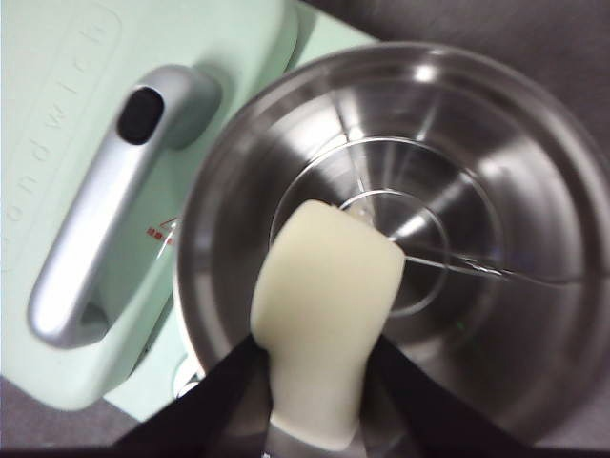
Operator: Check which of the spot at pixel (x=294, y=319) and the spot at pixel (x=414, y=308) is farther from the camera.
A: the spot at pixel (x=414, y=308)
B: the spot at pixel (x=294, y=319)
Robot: A
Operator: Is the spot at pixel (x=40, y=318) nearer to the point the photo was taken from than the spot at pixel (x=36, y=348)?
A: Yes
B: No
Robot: A
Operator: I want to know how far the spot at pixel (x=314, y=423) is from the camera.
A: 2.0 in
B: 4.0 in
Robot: B
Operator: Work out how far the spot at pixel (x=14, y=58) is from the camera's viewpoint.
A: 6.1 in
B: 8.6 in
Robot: B
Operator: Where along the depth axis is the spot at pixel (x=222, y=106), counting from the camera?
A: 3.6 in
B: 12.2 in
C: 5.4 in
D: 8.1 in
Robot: D
